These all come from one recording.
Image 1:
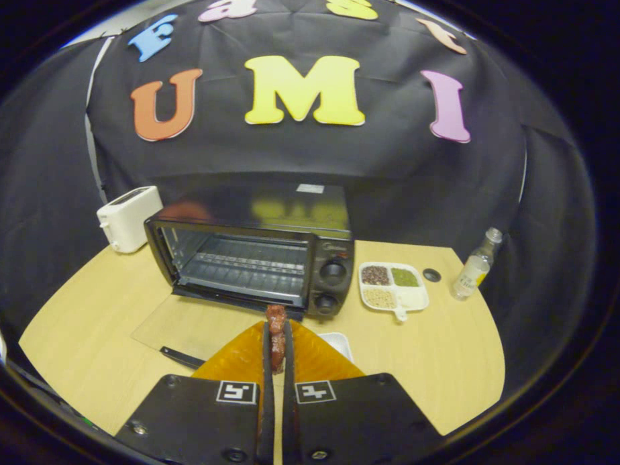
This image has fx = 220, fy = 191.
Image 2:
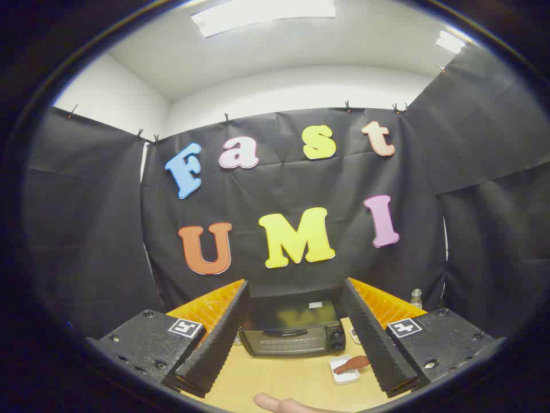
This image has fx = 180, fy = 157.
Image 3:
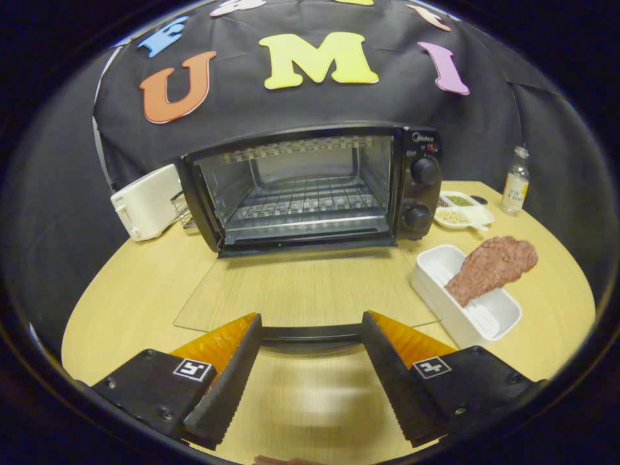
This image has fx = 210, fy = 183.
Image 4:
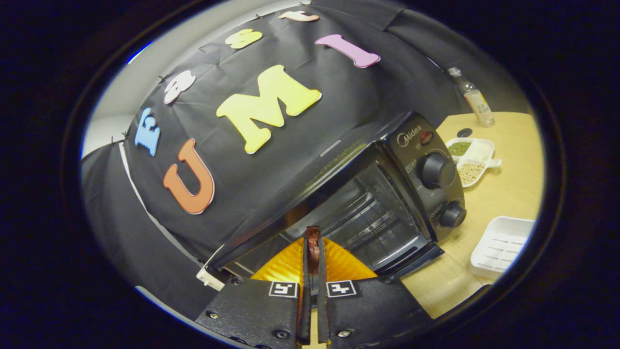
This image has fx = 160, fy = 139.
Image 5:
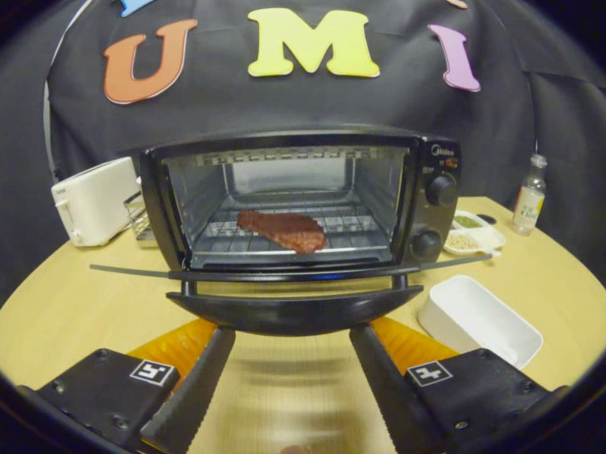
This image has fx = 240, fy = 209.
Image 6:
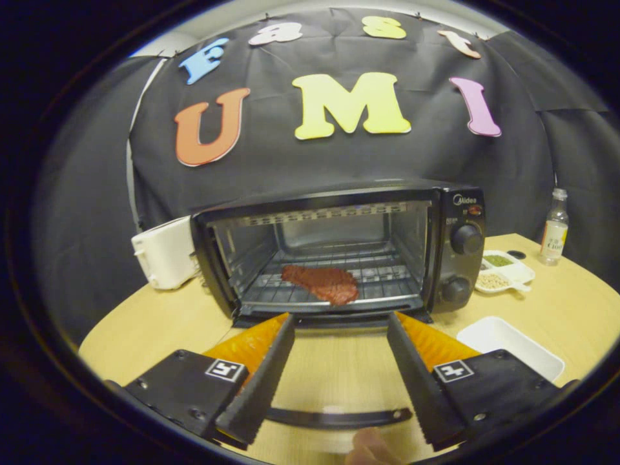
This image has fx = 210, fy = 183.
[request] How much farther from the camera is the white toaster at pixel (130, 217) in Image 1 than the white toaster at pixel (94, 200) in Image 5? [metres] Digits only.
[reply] 0.115
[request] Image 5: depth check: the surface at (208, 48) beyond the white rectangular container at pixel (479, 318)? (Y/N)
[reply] Y
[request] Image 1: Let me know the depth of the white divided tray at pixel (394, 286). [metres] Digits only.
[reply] 0.420
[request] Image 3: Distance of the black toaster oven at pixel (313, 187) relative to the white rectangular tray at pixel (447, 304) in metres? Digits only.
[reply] 0.354
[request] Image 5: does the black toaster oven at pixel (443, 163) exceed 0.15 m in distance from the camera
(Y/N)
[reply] Y
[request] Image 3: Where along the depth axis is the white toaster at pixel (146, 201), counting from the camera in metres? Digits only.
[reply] 0.378
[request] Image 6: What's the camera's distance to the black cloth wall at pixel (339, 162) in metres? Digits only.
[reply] 0.552
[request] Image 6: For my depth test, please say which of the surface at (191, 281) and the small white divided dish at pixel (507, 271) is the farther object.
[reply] surface at (191, 281)
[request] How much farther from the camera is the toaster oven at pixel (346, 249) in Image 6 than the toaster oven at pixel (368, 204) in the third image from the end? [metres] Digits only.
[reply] 0.095
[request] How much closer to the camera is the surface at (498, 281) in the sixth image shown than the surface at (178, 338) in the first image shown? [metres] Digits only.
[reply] 0.052
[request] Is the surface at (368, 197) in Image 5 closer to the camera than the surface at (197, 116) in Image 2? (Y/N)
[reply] Y
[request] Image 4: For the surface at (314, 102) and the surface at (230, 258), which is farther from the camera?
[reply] surface at (314, 102)
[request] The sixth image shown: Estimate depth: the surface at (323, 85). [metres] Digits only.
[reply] 0.500
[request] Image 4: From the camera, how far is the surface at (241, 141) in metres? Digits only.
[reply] 0.498
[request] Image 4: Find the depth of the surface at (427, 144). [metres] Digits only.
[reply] 0.103
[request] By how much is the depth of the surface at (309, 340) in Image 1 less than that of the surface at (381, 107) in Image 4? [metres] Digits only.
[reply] 0.376
